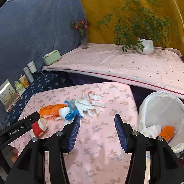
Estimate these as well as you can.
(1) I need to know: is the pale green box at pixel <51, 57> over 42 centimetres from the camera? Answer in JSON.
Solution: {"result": true}
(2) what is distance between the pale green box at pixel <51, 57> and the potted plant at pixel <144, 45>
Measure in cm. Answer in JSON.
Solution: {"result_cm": 88.0}
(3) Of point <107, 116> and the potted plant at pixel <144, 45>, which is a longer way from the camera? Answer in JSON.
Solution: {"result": "potted plant at pixel <144, 45>"}
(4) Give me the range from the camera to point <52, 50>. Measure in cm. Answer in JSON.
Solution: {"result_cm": 93.5}
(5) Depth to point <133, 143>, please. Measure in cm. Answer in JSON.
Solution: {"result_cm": 6.4}
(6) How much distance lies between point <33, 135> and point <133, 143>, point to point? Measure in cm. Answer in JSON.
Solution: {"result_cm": 36.2}
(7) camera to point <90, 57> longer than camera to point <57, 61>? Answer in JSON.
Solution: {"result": false}
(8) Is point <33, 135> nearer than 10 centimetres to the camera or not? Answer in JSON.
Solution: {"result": false}
